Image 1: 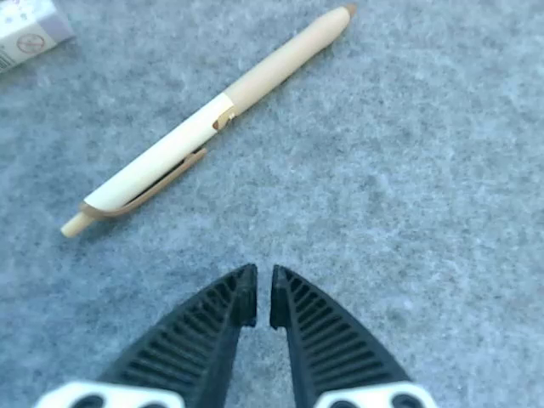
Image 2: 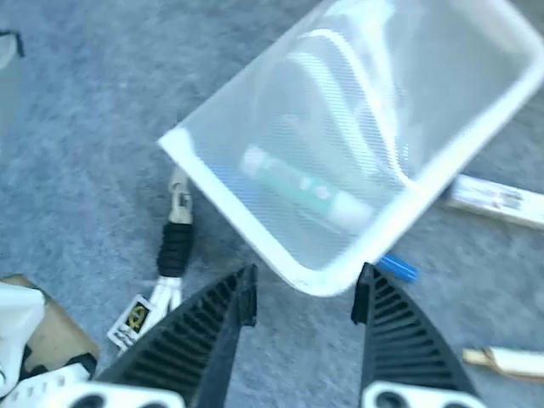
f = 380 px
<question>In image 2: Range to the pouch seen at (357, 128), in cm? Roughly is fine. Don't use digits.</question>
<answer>Twenty-four centimetres</answer>
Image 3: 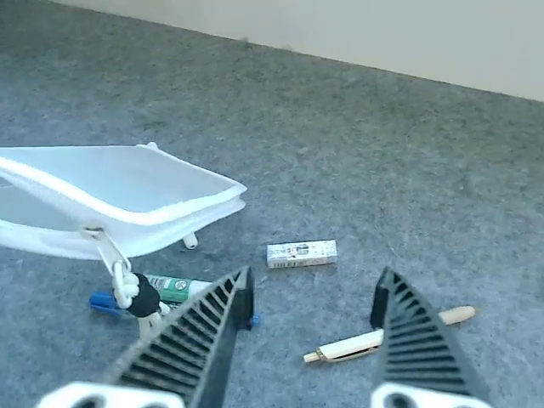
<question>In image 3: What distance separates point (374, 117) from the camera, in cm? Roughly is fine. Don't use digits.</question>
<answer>Forty-four centimetres</answer>
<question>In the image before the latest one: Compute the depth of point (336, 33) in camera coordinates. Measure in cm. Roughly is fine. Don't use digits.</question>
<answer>Twenty-six centimetres</answer>
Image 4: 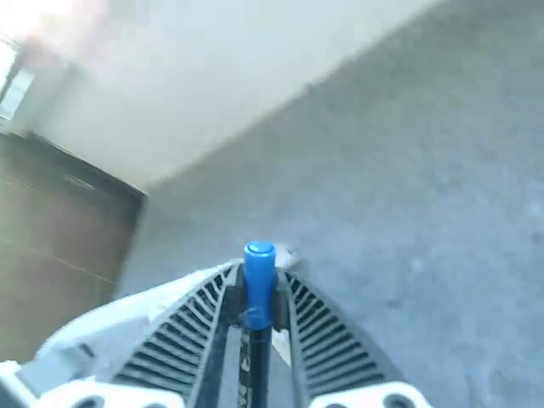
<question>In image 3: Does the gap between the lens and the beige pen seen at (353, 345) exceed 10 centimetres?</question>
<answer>Yes</answer>
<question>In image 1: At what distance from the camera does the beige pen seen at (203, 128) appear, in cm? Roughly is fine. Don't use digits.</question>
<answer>Fourteen centimetres</answer>
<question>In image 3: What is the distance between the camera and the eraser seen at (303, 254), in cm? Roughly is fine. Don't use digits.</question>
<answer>Thirty-three centimetres</answer>
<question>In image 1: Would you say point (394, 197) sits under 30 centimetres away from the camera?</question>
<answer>Yes</answer>
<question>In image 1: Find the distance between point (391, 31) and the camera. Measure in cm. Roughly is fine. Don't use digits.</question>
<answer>Sixteen centimetres</answer>
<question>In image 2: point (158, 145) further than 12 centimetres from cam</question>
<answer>Yes</answer>
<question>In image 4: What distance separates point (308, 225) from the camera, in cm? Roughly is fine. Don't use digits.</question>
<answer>Forty centimetres</answer>
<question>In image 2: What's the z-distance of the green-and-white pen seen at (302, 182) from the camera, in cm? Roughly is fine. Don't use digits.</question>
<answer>Twenty-three centimetres</answer>
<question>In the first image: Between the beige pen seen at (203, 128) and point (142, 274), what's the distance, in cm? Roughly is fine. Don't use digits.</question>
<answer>Six centimetres</answer>
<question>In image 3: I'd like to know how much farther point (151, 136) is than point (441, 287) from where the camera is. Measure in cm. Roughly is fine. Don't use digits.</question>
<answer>Eleven centimetres</answer>
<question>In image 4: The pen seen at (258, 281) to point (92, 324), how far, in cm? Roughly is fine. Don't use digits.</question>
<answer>Sixteen centimetres</answer>
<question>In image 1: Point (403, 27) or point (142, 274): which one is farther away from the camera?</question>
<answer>Point (403, 27)</answer>
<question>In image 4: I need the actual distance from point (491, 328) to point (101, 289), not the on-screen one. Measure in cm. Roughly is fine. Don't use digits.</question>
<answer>Sixty-nine centimetres</answer>
